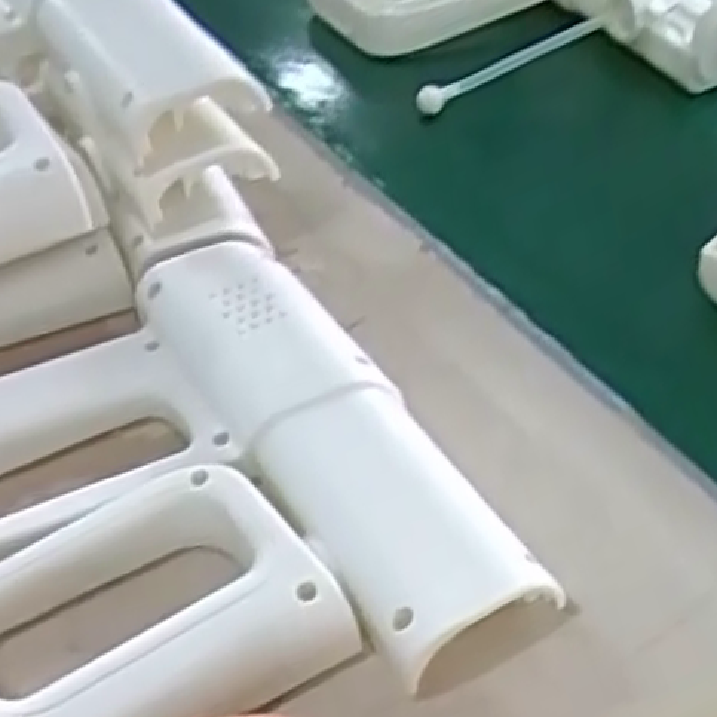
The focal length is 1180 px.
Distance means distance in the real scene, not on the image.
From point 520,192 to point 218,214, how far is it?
20.6cm

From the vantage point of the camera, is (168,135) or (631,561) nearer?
(631,561)

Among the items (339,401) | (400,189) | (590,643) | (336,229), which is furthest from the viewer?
(400,189)

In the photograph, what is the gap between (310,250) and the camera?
52.1 cm

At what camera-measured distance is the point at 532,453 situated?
431 mm

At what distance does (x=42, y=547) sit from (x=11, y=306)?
130mm

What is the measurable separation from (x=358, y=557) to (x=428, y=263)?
0.505ft

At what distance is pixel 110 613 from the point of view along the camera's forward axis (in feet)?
1.349

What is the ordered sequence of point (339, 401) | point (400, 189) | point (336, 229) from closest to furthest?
1. point (339, 401)
2. point (336, 229)
3. point (400, 189)

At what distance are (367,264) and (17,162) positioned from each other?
147 millimetres

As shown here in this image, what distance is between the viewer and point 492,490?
0.419 m

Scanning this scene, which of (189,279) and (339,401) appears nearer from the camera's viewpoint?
(339,401)

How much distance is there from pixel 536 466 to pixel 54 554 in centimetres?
17.1

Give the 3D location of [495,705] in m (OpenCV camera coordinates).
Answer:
(0.043, 0.109, 0.366)

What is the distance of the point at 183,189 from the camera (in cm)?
49.5

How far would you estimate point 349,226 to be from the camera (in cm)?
52.2

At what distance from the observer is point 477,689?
0.372m

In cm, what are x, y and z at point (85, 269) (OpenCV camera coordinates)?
(-11.4, -3.7, 49.5)

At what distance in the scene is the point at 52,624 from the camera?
40.3 cm

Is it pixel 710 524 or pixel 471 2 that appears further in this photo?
pixel 471 2

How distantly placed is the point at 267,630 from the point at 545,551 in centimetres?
10.1

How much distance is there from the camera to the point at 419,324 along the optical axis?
48.4 centimetres

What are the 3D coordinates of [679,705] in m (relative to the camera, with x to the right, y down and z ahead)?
(0.098, 0.107, 0.358)
